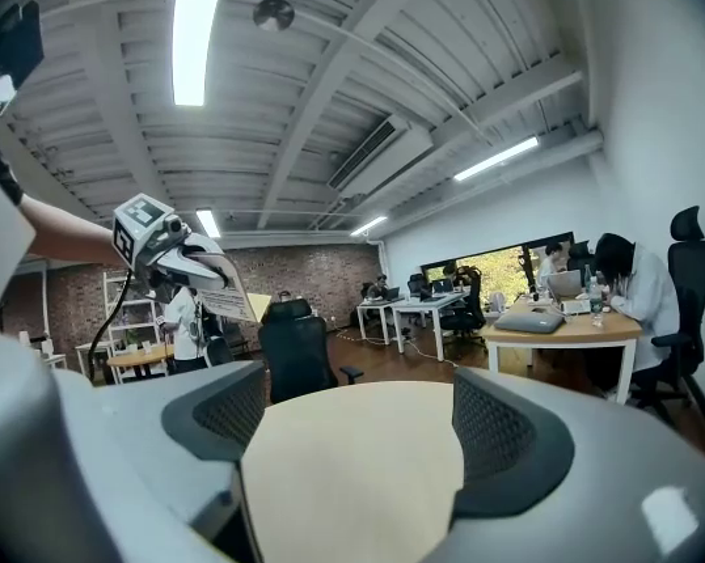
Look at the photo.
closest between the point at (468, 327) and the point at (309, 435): the point at (309, 435)
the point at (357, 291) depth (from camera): 5.38 m
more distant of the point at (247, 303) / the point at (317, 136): the point at (317, 136)
